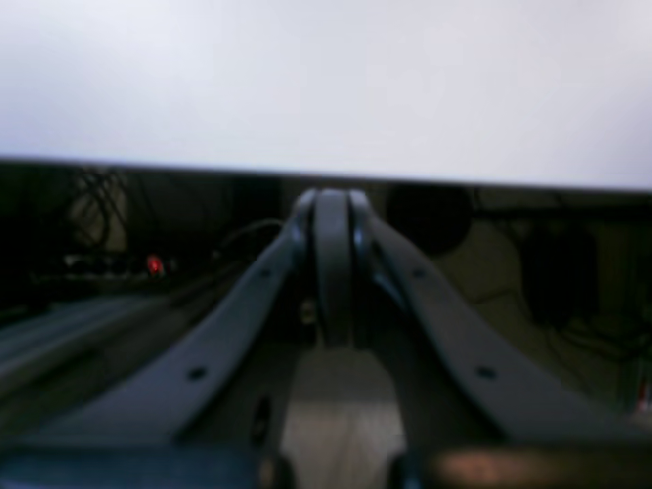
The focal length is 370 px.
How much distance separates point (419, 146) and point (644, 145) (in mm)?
128

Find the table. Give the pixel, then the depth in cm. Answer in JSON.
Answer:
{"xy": [384, 81], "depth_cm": 18.7}

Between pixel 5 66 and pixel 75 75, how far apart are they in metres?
0.033

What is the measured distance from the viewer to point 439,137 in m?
0.190

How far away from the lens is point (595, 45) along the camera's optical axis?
19.1 centimetres

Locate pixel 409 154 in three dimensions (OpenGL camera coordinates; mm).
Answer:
(43, 46, -190)

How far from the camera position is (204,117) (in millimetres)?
185

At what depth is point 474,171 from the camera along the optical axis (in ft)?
0.633

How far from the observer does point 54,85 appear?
18.4 centimetres

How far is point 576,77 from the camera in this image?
0.192 m

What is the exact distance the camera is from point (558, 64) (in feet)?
0.630

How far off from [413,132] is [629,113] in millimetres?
121

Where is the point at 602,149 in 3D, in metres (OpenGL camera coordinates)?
(0.151, 0.052, -0.194)

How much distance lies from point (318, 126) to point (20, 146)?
0.145 meters

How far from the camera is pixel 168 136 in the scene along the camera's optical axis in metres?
0.186
